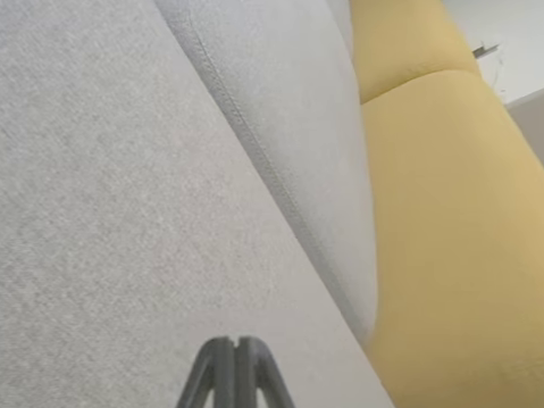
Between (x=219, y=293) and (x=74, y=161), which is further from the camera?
(x=219, y=293)

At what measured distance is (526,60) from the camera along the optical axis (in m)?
2.137

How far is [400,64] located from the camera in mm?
1784

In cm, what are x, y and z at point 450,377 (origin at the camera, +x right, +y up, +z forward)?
(25.7, -24.8, 78.5)

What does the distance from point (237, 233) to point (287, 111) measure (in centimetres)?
37.6

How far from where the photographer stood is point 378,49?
199.7 cm

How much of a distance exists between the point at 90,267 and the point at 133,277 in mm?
25

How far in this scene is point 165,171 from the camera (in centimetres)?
30.7

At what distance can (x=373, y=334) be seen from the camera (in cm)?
89.6

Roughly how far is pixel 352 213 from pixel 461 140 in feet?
1.858

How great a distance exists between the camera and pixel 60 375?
7.25 inches

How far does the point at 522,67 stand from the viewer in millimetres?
2113

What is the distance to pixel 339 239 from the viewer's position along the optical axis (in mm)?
758

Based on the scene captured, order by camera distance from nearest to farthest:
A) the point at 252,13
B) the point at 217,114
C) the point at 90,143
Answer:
1. the point at 90,143
2. the point at 217,114
3. the point at 252,13

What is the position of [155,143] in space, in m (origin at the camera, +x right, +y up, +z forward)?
(-0.064, 0.032, 0.311)

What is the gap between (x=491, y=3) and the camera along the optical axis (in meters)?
2.741

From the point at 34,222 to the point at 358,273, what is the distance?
0.636m

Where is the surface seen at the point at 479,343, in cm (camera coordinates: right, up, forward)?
(29.8, -20.0, 79.4)

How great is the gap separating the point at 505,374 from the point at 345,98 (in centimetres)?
63.4

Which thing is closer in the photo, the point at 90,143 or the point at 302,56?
the point at 90,143

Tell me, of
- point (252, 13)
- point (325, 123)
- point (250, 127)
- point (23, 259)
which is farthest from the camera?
point (325, 123)

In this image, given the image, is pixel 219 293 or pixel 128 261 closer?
pixel 128 261

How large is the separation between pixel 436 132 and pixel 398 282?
51.2 centimetres
